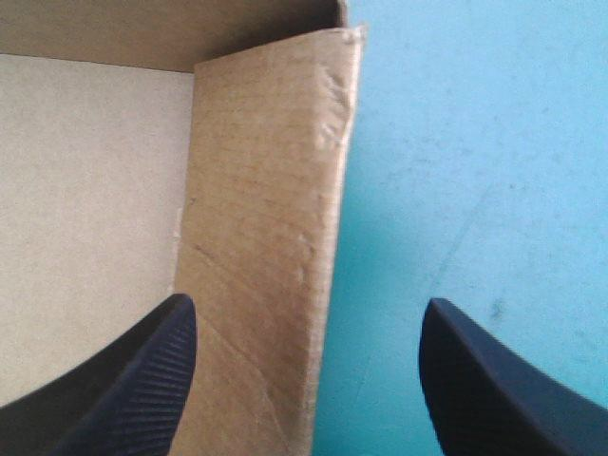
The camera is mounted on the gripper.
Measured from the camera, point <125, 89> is 22.5 centimeters away.
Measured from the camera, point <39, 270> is 23.3 centimeters away.
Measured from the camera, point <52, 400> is 7.2 centimeters away.
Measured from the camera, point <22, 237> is 23.3 centimeters away.
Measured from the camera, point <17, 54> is 22.4 centimeters away.
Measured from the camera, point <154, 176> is 22.6 centimeters away.
